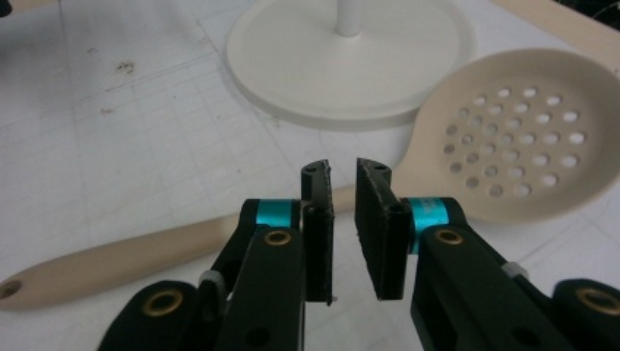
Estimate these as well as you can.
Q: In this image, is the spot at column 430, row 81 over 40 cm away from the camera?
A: no
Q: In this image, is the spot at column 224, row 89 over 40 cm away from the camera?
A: no
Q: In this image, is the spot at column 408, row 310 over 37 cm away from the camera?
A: no
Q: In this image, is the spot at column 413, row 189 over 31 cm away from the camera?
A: no
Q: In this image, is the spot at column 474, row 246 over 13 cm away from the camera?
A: no
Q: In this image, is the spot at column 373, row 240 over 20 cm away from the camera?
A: no
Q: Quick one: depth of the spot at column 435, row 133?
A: About 19.5 cm.
